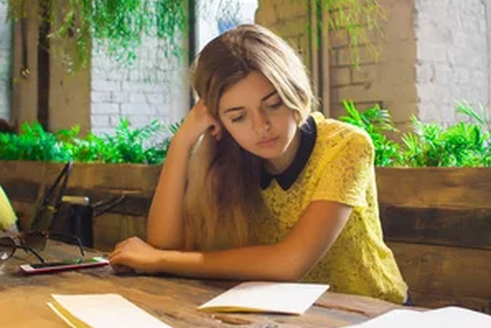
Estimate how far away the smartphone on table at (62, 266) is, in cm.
150.0
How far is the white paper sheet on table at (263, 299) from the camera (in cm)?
113.0
